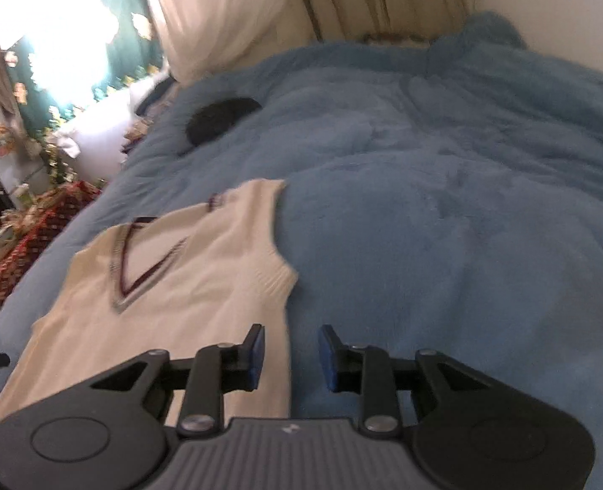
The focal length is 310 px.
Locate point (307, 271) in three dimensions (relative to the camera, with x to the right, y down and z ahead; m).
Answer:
(0.005, 0.020, 0.238)

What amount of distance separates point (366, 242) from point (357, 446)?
0.647ft

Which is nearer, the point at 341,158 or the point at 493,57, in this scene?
the point at 341,158

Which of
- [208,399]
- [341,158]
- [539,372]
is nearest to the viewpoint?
[208,399]

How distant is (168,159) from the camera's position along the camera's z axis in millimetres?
881

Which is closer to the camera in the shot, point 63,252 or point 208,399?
point 208,399

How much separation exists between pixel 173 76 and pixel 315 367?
1767 millimetres

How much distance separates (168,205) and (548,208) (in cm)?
59.4

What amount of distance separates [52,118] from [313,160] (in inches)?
94.64

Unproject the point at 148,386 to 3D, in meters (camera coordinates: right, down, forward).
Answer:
(-0.039, 0.036, 0.067)

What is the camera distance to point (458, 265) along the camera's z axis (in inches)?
8.22

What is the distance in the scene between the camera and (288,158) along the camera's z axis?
1.532 feet

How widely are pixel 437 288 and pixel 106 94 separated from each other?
7.182ft

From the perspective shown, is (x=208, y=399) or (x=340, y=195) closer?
(x=208, y=399)

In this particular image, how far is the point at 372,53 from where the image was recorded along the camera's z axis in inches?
41.42

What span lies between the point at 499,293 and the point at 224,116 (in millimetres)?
943

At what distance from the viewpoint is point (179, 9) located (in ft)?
4.021

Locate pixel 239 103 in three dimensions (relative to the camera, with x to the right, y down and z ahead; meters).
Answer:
(-0.204, -0.477, 0.966)

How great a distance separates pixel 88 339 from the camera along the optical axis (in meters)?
0.279

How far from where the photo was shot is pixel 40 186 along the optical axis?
190.3cm

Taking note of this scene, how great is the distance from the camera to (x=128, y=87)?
1555mm

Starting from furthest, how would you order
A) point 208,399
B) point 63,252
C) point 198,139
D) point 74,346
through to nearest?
point 198,139
point 63,252
point 74,346
point 208,399

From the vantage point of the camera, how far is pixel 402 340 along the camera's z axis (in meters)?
0.173
